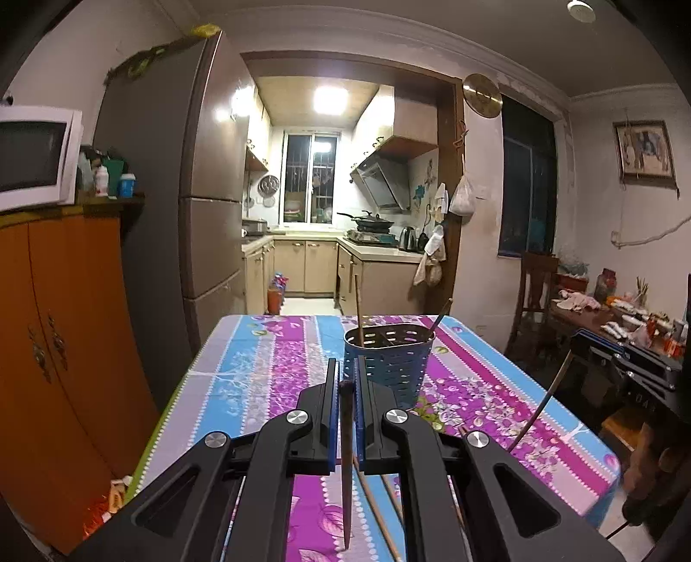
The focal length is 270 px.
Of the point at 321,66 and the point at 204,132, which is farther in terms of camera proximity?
the point at 321,66

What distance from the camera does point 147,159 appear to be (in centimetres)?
67.0

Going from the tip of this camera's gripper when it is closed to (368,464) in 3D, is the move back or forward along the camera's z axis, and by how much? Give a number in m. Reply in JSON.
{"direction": "back", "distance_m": 0.067}

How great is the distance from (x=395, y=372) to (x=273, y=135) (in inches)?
147.80

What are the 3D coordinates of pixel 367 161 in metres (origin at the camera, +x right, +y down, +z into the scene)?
(0.229, -1.346, 2.439)

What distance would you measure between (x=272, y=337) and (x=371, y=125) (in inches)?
92.43

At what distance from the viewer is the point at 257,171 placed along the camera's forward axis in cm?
321.8

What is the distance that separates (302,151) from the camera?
335.4cm

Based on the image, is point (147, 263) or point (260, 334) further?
point (147, 263)

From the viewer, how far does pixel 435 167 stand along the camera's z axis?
5.893 ft

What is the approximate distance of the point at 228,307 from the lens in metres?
1.143

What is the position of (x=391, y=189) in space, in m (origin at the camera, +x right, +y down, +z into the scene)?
(0.434, -0.968, 2.306)

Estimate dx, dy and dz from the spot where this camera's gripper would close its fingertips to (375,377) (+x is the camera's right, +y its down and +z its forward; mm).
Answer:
(47, 88, 251)

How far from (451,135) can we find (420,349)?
5.562ft

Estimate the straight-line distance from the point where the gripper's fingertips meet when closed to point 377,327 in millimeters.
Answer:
318

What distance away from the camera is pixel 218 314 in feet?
3.400

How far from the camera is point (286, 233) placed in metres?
3.327

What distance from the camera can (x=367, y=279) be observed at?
6.155 ft

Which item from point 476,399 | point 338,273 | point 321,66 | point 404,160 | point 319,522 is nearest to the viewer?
point 319,522

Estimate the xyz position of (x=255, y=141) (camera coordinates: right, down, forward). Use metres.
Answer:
(-0.889, -1.525, 2.231)

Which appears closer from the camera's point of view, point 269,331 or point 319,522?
point 319,522

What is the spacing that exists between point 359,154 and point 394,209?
789 mm

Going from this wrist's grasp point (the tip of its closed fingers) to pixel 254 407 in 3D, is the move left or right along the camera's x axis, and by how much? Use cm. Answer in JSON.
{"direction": "left", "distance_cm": 15.7}

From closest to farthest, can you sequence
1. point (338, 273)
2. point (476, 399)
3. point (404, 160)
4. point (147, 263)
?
point (476, 399) → point (147, 263) → point (404, 160) → point (338, 273)

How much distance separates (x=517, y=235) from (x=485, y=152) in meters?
0.711

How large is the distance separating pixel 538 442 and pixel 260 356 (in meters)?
0.603

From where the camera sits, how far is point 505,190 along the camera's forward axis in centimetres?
159.3
